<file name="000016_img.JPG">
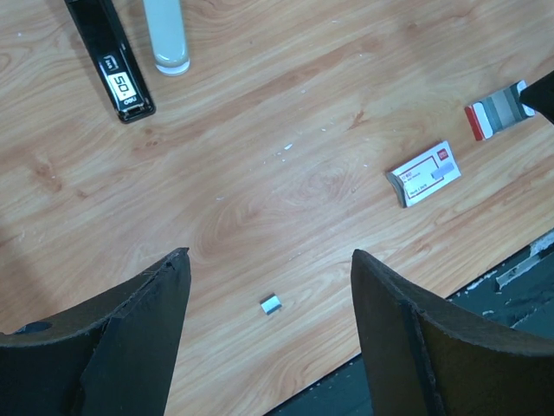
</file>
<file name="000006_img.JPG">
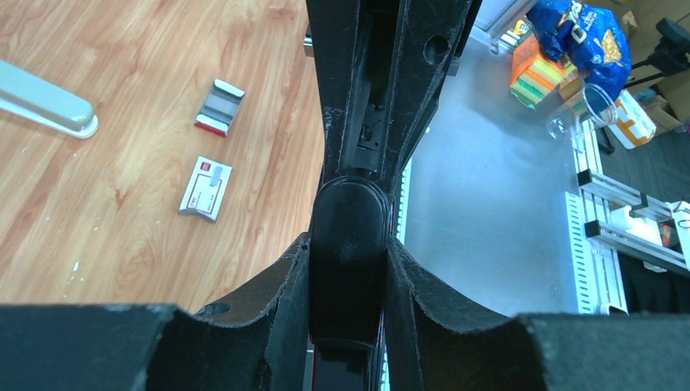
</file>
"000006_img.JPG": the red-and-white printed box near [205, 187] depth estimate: 15 inches.
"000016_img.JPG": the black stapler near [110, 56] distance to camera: 11 inches.
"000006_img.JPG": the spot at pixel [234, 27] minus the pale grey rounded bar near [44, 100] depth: 7 inches.
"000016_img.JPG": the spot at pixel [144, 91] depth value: 12 inches.
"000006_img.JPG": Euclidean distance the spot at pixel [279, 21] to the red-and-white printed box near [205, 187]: 12 inches.
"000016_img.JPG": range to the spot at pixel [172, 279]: 5 inches.
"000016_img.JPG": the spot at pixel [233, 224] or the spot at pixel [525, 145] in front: The spot at pixel [233, 224].
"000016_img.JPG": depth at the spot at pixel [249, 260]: 14 inches.
